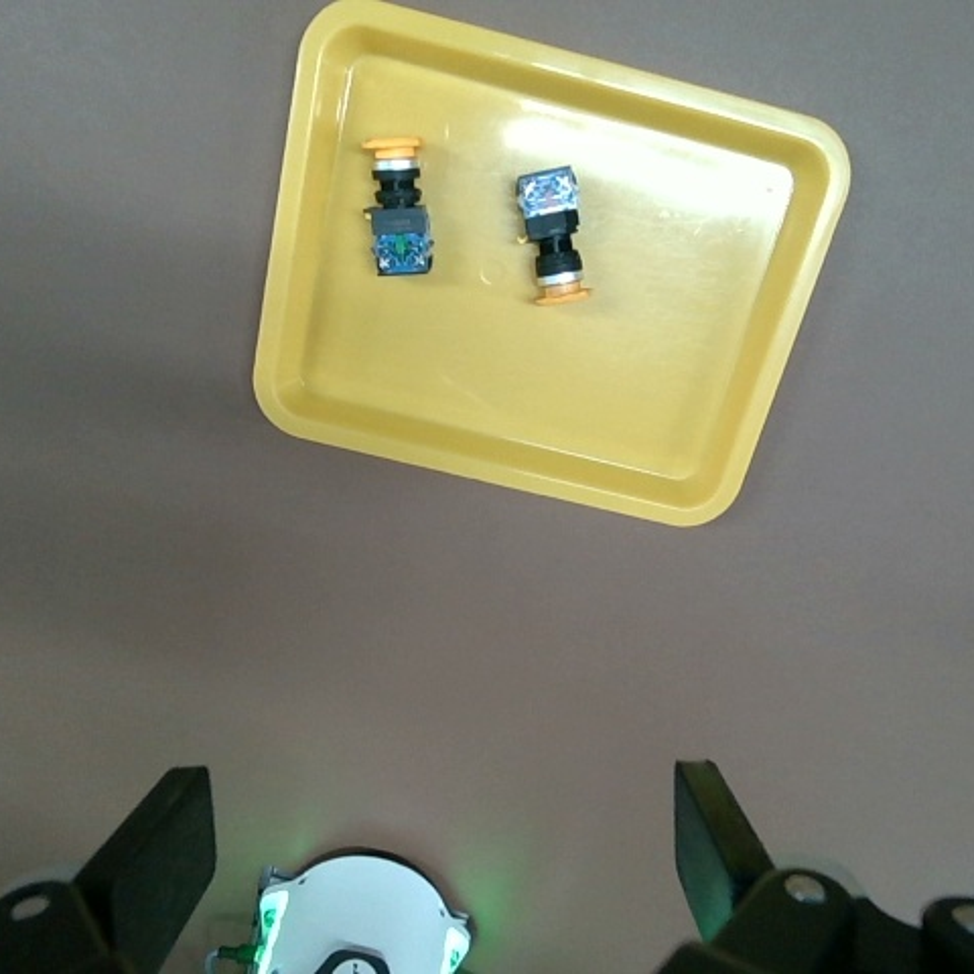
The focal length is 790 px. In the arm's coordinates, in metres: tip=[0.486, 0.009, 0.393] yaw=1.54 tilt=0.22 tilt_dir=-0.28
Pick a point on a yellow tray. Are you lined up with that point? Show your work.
Yellow tray: pixel (619, 400)
Going straight down, the gripper lands at: (504, 390)
Offset right in the picture ≈ 0.079 m
Offset up in the picture ≈ -0.008 m
Picture right, in the arm's axes = (cos(yaw), sin(yaw)) = (cos(1.54), sin(1.54)) = (0.031, 1.000)
Picture up, in the arm's axes = (-sin(yaw), cos(yaw)) = (-1.000, 0.031)
Move = offset right × picture right + offset up × picture up = 0.079 × (0.031, 1.000) + (-0.008) × (-1.000, 0.031) = (0.010, 0.079) m
Target = tip + move = (0.486, 0.009) + (0.010, 0.079) = (0.496, 0.088) m
Distance to move = √(0.010² + 0.079²) = 0.080 m
Lined up (within 0.02 m)? 0.080 ≥ 0.02, so no
